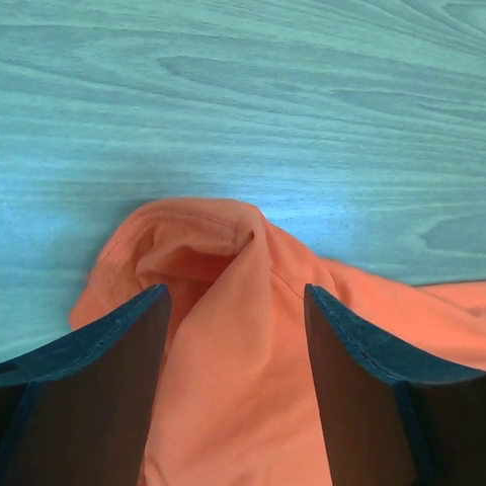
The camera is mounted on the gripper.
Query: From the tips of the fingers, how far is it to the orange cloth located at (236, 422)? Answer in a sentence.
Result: Distance from the claw tips to the orange cloth is estimated at 126 mm.
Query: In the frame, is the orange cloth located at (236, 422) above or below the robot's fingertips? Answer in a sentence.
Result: In the frame, the orange cloth located at (236, 422) is below the robot's fingertips.
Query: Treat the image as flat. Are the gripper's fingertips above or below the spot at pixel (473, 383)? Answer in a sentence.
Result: The gripper's fingertips appear above the spot at pixel (473, 383) in the image.
